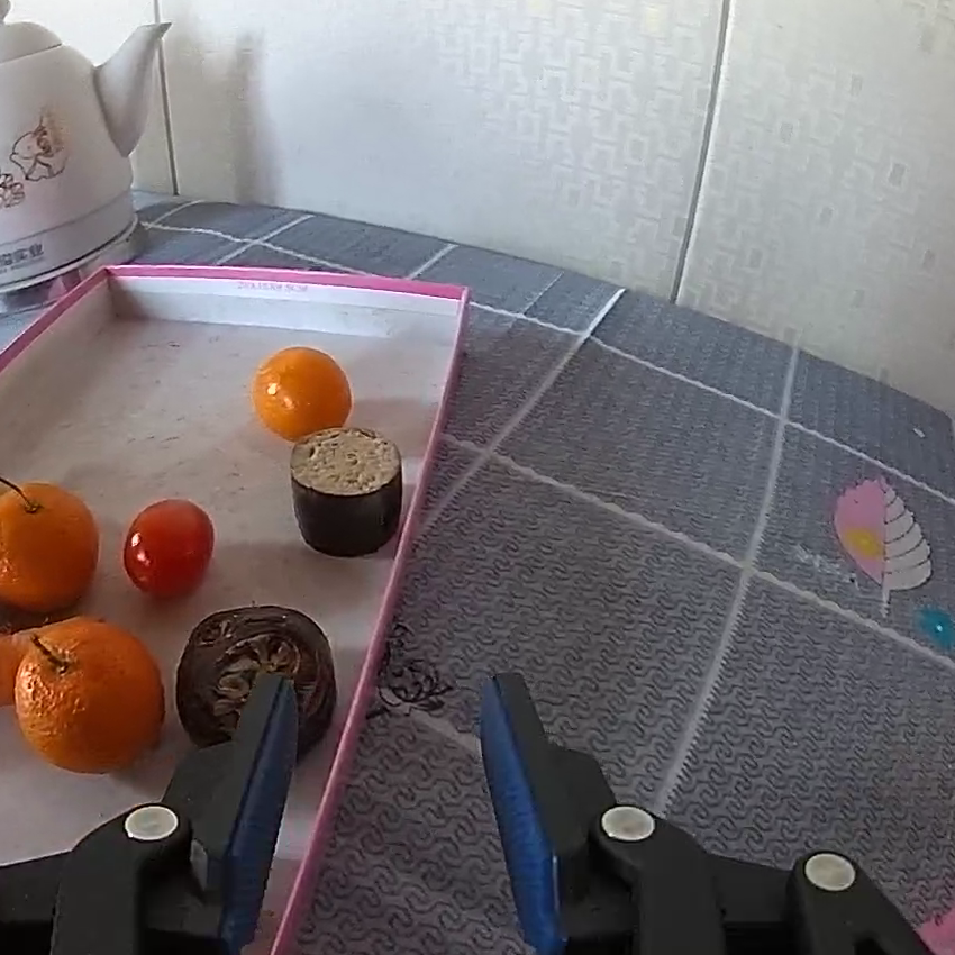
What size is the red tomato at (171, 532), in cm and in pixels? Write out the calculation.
Real size ~ 3.0 cm
Edges: (151, 595), (183, 499)
Size in pixels = sqrt((183 - 151)**2 + (595 - 499)**2) = 101 px
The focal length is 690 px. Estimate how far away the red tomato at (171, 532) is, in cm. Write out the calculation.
Depth = focal length * real size / size in pixels = 690 * 3.0 / 101 = 20.5 cm
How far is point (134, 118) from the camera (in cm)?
35.4
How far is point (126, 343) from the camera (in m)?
0.320
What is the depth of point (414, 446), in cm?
25.9
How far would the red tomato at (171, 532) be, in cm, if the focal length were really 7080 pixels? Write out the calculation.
Depth = focal length * real size / size in pixels = 7080 * 3.0 / 101 = 210.3 cm
